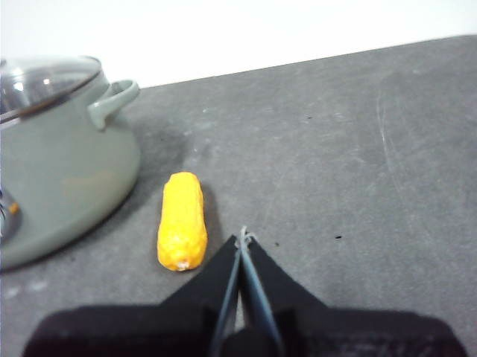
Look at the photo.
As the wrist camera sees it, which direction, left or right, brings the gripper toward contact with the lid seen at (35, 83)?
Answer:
Left
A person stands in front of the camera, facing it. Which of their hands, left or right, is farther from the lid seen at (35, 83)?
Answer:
Left
